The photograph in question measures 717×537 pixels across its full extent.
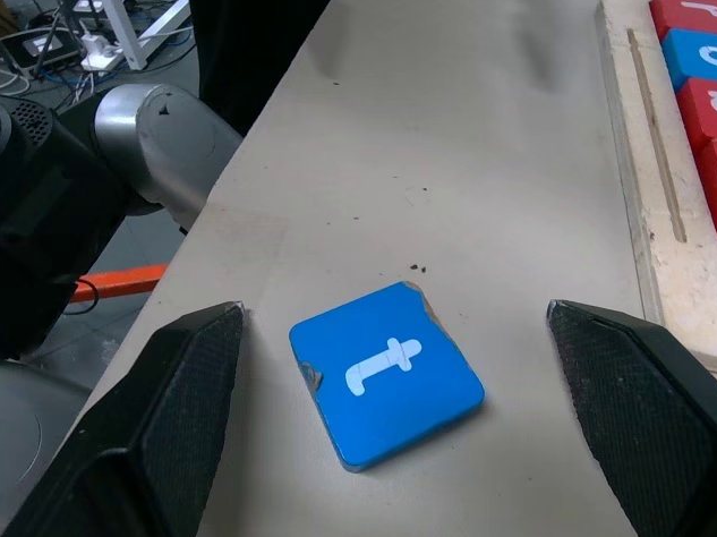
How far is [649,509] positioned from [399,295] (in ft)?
0.187

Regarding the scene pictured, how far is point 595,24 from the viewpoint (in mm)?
183

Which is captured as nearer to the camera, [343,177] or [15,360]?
[343,177]

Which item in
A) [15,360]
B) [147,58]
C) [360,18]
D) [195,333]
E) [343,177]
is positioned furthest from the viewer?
[147,58]

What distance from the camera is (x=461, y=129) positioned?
0.146m

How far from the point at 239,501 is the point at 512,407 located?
0.058m

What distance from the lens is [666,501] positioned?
0.209 feet

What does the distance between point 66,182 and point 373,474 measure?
9.29 inches

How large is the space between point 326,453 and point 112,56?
63.45 inches

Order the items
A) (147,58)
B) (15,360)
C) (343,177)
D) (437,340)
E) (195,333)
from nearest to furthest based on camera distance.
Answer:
(195,333)
(437,340)
(343,177)
(15,360)
(147,58)

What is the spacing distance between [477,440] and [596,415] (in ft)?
0.076

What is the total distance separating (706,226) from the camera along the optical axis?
0.395ft

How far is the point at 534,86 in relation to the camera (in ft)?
0.525

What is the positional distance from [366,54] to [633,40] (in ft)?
0.334

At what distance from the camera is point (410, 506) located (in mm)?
83

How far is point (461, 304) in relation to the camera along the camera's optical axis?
0.362 feet

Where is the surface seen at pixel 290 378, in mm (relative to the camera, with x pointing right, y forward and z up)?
(-15, 99, -25)

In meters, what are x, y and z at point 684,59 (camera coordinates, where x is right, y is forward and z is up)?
(0.111, 0.151, 0.071)

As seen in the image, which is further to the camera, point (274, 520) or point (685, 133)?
point (685, 133)

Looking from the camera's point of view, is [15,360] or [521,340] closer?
[521,340]

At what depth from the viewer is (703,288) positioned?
10.9 cm

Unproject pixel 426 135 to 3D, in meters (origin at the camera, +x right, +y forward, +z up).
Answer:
(0.022, 0.145, 0.043)

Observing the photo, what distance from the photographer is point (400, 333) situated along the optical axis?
95mm
